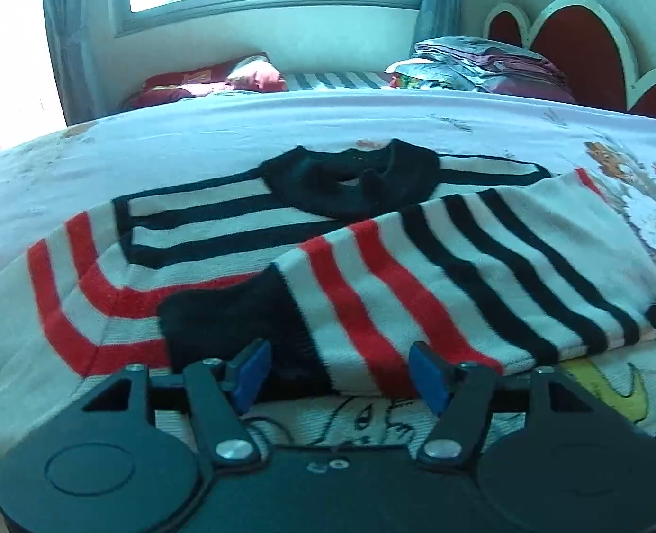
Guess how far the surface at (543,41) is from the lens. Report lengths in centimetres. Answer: 116.8
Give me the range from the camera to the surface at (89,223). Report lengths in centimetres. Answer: 22.4
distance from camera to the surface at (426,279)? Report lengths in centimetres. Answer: 19.9
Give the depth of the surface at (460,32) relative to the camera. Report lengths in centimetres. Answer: 154.9
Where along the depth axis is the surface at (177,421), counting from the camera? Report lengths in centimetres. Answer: 13.2
